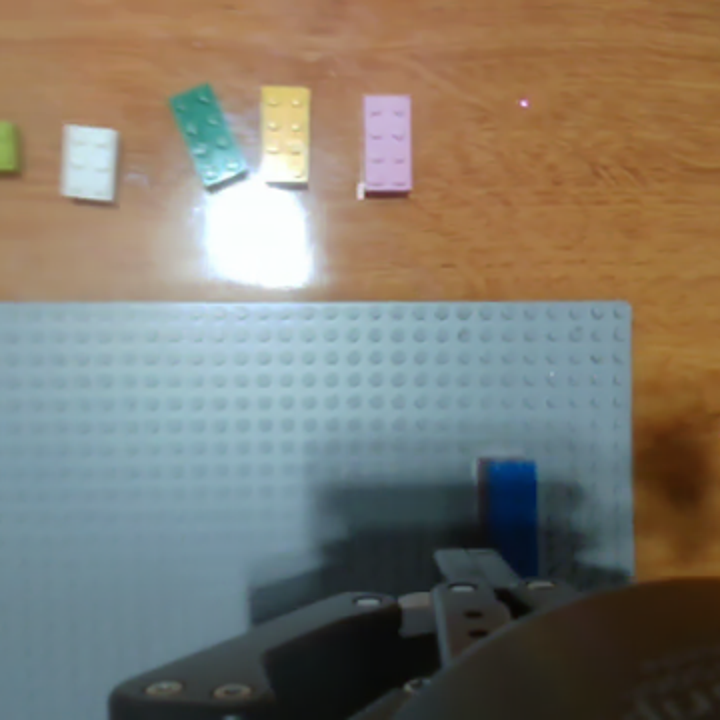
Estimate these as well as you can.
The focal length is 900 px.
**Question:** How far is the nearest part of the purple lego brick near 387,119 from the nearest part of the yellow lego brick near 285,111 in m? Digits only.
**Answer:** 0.019

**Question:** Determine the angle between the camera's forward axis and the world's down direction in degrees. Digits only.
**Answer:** 5

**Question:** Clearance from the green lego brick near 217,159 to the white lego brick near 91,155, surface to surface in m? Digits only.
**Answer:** 0.021

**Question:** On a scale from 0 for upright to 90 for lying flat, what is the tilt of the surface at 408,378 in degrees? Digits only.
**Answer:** 90

